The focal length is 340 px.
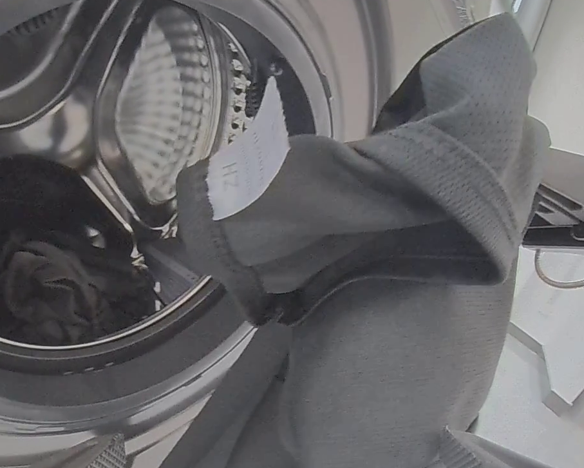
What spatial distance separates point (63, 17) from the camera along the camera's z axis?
296mm

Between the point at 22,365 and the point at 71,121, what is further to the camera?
the point at 71,121

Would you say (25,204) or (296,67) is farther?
(25,204)

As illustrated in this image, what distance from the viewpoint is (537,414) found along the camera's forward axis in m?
1.29

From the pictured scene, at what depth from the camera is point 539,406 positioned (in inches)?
53.99

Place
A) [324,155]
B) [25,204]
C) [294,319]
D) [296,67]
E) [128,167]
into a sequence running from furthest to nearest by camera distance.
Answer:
[128,167] > [25,204] > [296,67] > [294,319] > [324,155]

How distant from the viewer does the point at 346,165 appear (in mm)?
83

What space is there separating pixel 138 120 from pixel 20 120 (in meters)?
0.16

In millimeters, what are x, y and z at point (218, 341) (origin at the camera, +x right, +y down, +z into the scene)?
(-72, 105, 312)

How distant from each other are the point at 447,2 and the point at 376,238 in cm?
29.9

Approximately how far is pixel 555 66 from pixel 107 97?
2.58 metres

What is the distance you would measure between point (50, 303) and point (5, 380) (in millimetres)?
100

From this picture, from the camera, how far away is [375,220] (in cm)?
8.6

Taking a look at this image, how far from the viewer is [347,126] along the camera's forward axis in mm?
279

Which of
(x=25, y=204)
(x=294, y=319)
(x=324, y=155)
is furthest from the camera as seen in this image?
(x=25, y=204)

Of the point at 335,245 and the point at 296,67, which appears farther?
the point at 296,67

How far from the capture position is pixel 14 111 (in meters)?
0.30

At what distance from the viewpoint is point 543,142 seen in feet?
0.33

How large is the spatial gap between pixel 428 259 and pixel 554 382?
213.4cm

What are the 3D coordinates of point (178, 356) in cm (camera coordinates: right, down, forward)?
(-11.1, 11.8, 30.0)

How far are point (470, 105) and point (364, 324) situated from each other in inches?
2.70

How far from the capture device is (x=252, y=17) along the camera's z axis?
0.16 m

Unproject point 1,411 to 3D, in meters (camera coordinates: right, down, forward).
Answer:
(-0.190, 0.112, 0.153)
